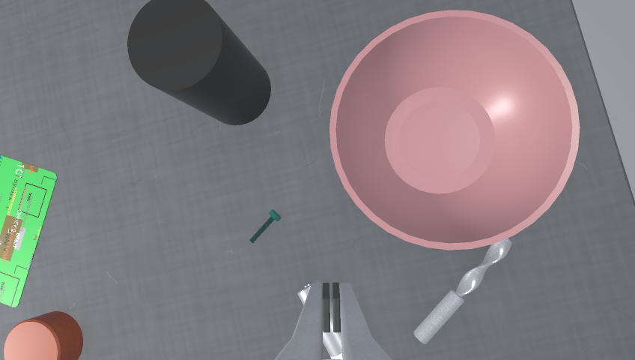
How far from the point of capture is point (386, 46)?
206mm

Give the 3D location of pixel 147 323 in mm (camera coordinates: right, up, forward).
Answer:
(-100, -84, 251)

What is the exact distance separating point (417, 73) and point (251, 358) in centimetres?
18.0

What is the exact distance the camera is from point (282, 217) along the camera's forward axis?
9.58 inches

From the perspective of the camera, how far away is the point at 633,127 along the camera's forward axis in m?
0.990

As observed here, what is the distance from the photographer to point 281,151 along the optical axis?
24.6cm

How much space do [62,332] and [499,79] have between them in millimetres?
273

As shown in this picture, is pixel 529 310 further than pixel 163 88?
Yes

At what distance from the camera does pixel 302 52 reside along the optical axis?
0.247 metres

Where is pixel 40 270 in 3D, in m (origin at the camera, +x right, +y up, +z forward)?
(-0.170, -0.055, 0.263)

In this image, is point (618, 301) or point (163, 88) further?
point (618, 301)

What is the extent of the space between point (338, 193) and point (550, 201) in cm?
10.4

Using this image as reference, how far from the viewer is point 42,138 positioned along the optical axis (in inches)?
10.57

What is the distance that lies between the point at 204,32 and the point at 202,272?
0.137 m

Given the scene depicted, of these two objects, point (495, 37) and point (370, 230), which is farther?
point (370, 230)

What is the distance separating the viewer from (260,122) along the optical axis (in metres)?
0.248

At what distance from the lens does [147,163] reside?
257mm
